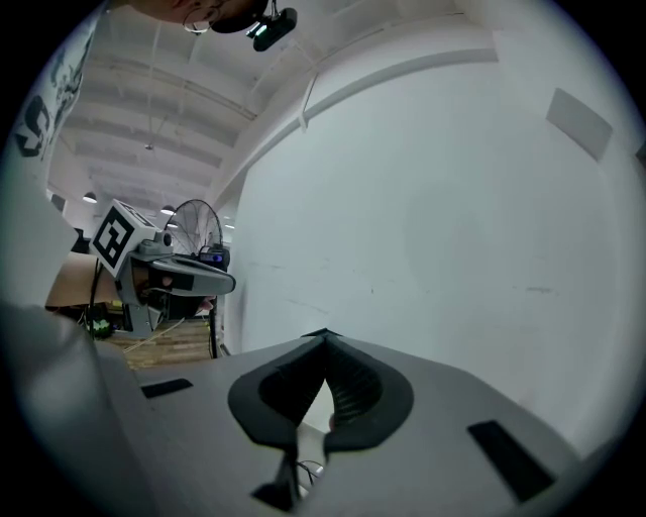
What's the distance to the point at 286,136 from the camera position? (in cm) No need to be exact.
Approx. 114 centimeters.
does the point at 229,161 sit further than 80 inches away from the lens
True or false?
True.
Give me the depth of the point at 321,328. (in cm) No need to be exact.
Approx. 60 centimeters.
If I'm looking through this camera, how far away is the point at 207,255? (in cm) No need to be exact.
Approx. 89 centimeters.
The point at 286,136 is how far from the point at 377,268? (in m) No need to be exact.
Approx. 1.40 meters.
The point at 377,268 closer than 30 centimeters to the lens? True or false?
False.
